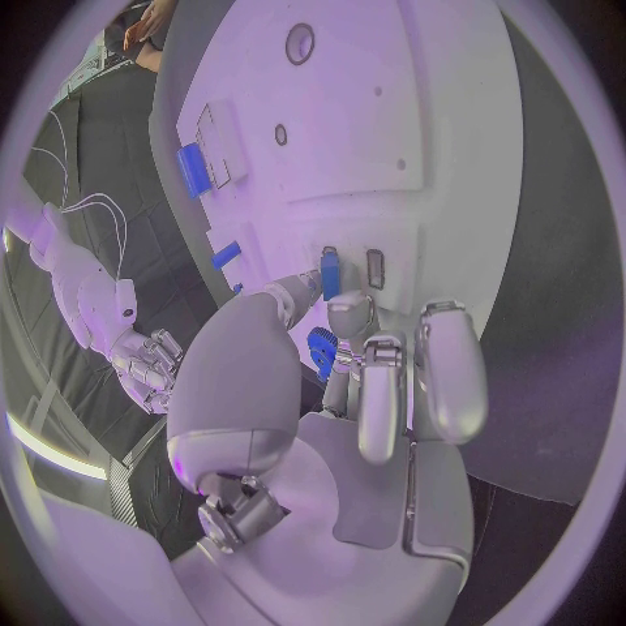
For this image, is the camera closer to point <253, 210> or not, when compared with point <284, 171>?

no

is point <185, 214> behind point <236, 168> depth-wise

yes

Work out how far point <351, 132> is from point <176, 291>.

About 120.7 cm, straight-line.

